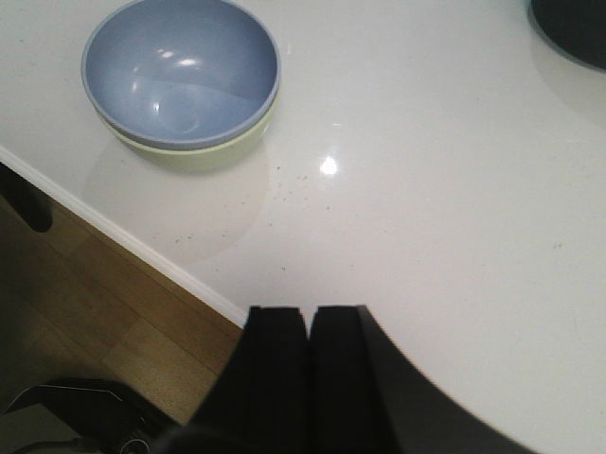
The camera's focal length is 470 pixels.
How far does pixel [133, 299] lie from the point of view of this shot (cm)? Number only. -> 110.3
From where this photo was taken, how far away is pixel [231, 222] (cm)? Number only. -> 34.5
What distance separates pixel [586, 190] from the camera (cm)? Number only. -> 37.6
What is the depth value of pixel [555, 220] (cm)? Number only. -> 36.1
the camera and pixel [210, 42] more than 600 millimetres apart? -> no
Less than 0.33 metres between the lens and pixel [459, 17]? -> no
